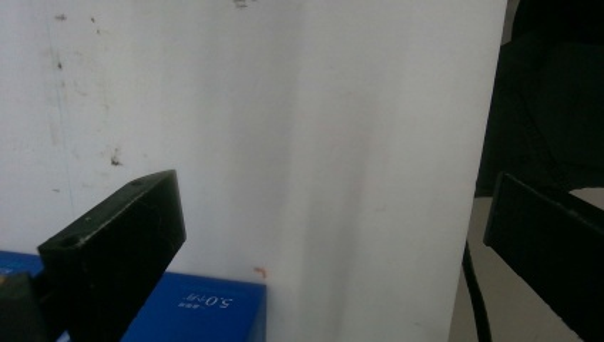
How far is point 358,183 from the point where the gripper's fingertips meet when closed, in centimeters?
10.4

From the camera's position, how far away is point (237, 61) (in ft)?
0.669

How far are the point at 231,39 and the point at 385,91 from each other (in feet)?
0.347

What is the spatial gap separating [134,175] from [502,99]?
33.3 centimetres

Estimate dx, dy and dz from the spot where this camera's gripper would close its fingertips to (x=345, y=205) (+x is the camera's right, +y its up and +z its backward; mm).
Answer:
(21, -17, -104)

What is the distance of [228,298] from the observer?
214mm

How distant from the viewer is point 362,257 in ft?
0.737

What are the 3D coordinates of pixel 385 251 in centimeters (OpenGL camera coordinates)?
(6.0, -5.8, -22.2)

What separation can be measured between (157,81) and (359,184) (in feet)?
0.513

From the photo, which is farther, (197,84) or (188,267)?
(188,267)

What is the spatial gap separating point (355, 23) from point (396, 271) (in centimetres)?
17.2

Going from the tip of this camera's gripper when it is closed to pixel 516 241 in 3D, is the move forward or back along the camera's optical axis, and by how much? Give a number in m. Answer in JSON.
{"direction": "back", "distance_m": 0.033}

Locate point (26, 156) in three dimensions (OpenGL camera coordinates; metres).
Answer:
(-0.211, 0.012, -0.235)

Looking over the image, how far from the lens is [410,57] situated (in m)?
0.193

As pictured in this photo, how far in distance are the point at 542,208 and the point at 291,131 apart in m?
0.156

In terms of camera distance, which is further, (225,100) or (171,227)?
(225,100)

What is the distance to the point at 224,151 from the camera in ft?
0.715

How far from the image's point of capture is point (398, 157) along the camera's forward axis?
20.7 cm

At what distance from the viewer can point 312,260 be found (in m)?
0.229

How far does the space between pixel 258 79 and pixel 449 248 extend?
0.579 ft

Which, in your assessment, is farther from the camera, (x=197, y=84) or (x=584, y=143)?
(x=584, y=143)

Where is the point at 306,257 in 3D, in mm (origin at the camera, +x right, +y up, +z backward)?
(3, -63, -229)

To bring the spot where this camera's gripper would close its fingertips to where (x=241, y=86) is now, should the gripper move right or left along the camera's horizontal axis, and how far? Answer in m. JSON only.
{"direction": "left", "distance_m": 0.050}

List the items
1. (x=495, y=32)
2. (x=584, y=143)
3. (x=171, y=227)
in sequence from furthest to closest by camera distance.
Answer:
(x=584, y=143), (x=495, y=32), (x=171, y=227)

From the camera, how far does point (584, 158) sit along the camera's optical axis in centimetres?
27.8

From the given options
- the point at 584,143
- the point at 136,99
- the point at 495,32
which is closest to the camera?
the point at 495,32

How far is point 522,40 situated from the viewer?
337mm
